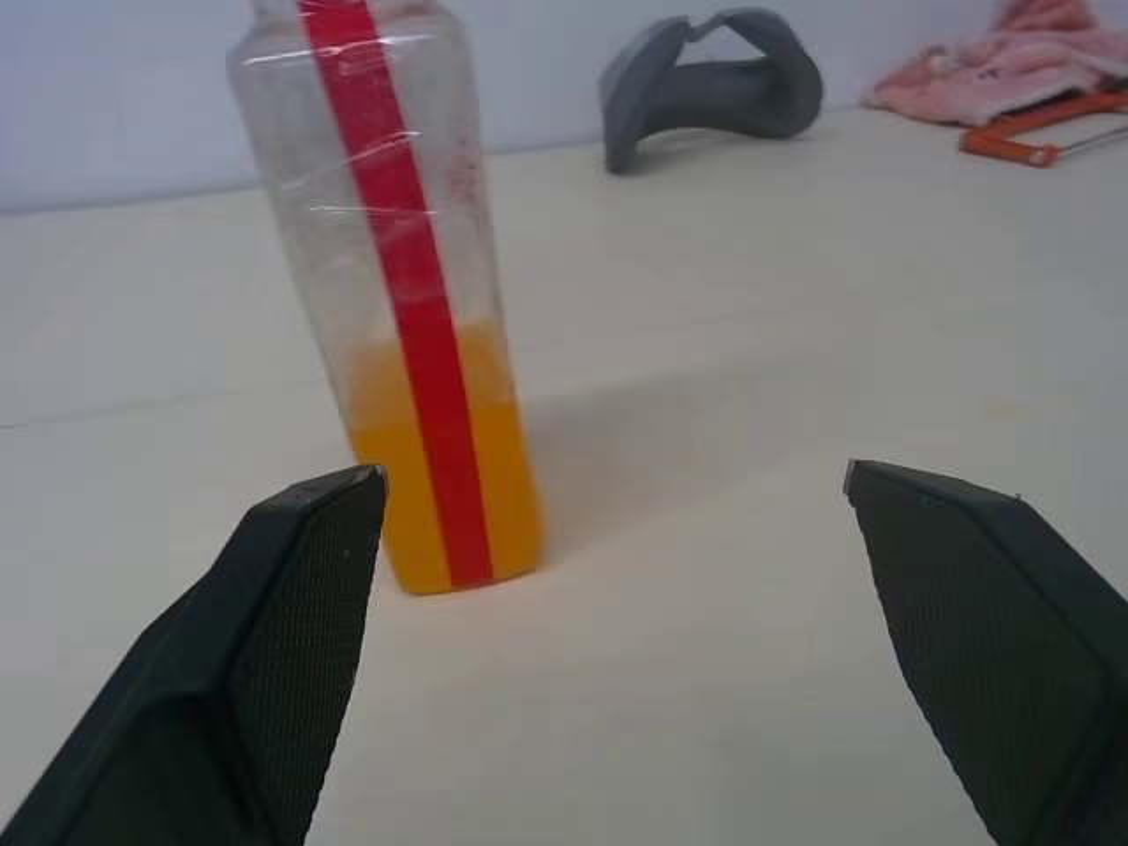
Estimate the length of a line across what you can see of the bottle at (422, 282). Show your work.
Actual span ≈ 4.2 cm
Opposite edges: (304, 304), (496, 270)
Span in pixels = √((496 − 304)² + (304 − 270)²) = 195 px
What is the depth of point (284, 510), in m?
0.077
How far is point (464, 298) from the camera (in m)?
0.154
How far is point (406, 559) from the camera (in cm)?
18.6
